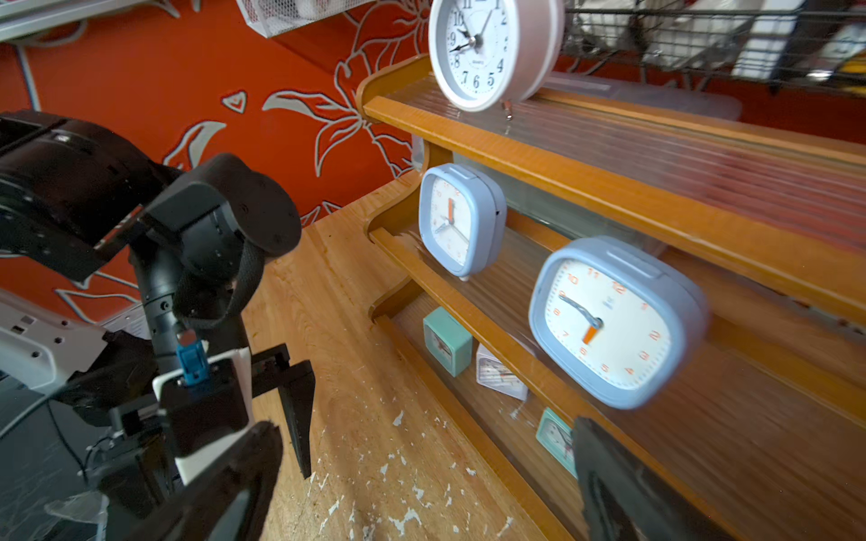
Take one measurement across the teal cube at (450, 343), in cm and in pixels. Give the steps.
Physical size ~ 8.0 cm
Edge pixels: (426, 316), (470, 365)
Size in the image = sqrt((470 - 426)**2 + (365 - 316)**2) = 66 px
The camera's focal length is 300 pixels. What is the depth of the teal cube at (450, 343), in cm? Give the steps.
Distance = focal length * physical size / size in the image = 300 * 8.0 / 66 = 36.4 cm
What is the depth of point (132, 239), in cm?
20.7
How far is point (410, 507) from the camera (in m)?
0.324
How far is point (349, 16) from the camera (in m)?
0.598
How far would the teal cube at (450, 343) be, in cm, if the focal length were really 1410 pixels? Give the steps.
Distance = focal length * physical size / size in the image = 1410 * 8.0 / 66 = 170.9 cm
